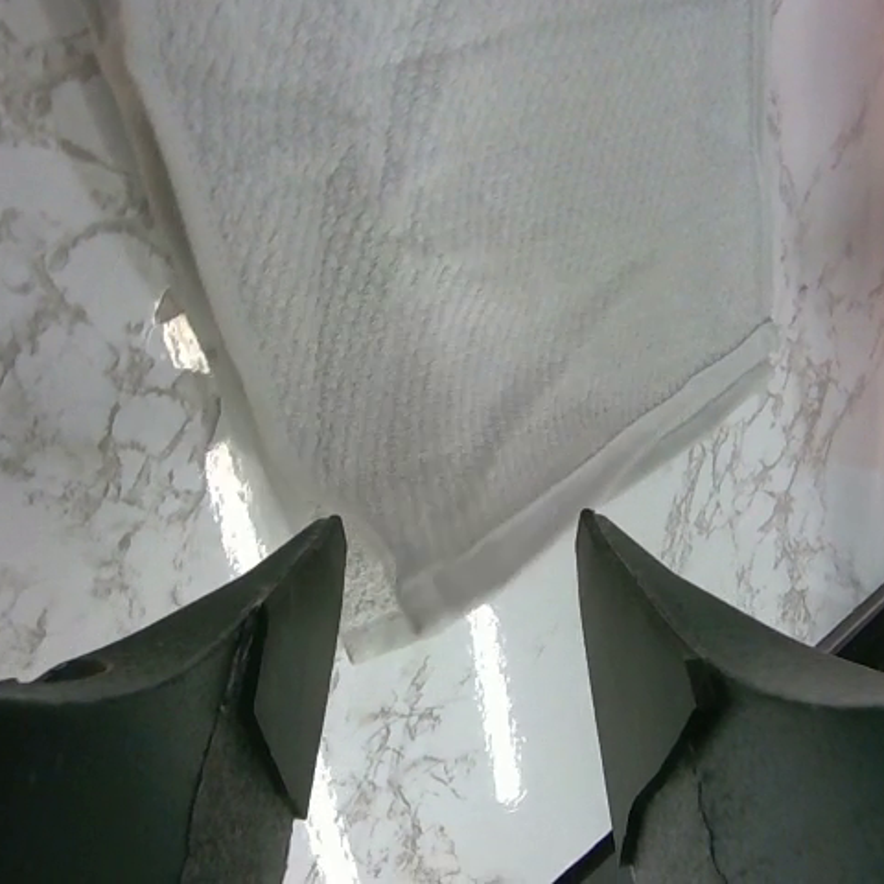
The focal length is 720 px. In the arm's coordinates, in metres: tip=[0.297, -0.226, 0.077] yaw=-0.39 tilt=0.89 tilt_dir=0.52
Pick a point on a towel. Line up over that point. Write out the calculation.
Towel: pixel (474, 225)
Going straight down, the gripper lands at: (306, 468)
Error right in the image ≈ 0.058 m
Error up in the image ≈ 0.068 m
Image right, in the arm's axes = (cos(yaw), sin(yaw)) = (cos(-0.39), sin(-0.39)) = (0.925, -0.380)
Image up, in the arm's axes = (-sin(yaw), cos(yaw)) = (0.380, 0.925)
Move = error right × image right + error up × image up = 0.058 × (0.925, -0.380) + 0.068 × (0.380, 0.925) = (0.079, 0.041) m
New position = tip + move = (0.297, -0.226) + (0.079, 0.041) = (0.376, -0.185) m
Distance to move = √(0.079² + 0.041²) = 0.089 m
Lined up before the move (within 0.02 m)? 0.089 ≥ 0.02, so no
